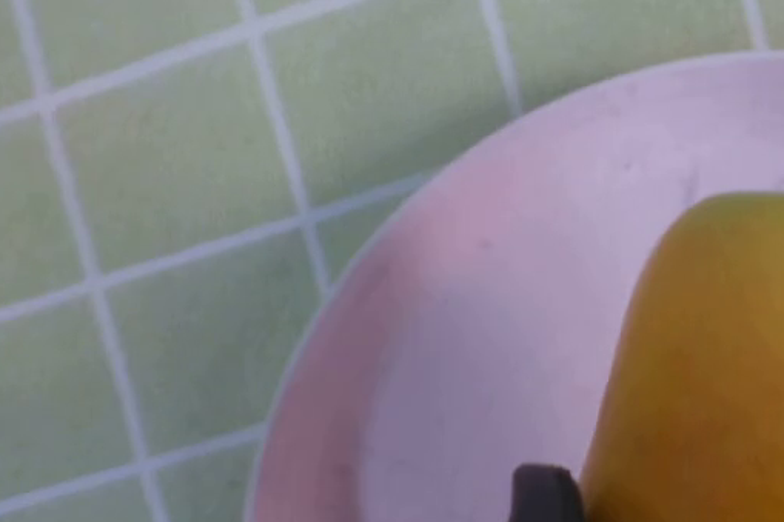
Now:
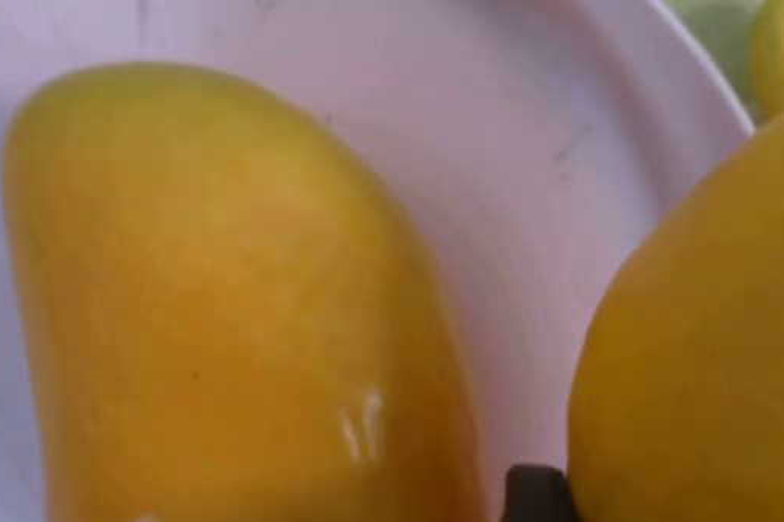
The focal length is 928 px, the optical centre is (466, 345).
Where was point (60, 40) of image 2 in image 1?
[579, 204]
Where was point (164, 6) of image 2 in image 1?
[677, 188]
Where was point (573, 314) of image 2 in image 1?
out of view
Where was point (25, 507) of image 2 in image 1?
out of view
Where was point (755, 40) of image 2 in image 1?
out of view
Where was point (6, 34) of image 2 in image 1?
[538, 193]
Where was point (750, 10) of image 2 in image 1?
out of view
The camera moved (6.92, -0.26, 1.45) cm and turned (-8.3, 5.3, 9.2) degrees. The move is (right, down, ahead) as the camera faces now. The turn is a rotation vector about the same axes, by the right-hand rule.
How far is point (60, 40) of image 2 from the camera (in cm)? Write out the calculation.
Same point in image 1: (579, 204)
Lens distortion: small
Without the rotation = (579, 204) rotated by (8.3, -5.3, -9.2) degrees = (460, 54)
Parallax in x = 460 − 60 = 400 px
Pixels from centre = 460 − 466 = -6 px
Depth = (focal length × move right − pixels from centre × move ahead) / parallax = (928 × 6.92 − (-6) × 1.45) / 400 = (6421.76 − (-8.7)) / 400 = 6430.46 / 400 = 16.1 cm
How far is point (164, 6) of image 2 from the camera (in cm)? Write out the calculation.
Same point in image 1: (677, 188)
Lens distortion: small
Without the rotation = (677, 188) rotated by (8.3, -5.3, -9.2) degrees = (556, 23)
Parallax in x = 556 − 164 = 392 px
Pixels from centre = 556 − 466 = 90 px
Depth = (focal length × move right − pixels from centre × move ahead) / parallax = (928 × 6.92 − 90 × 1.45) / 392 = (6421.76 − 130.5) / 392 = 6291.26 / 392 = 16.0 cm
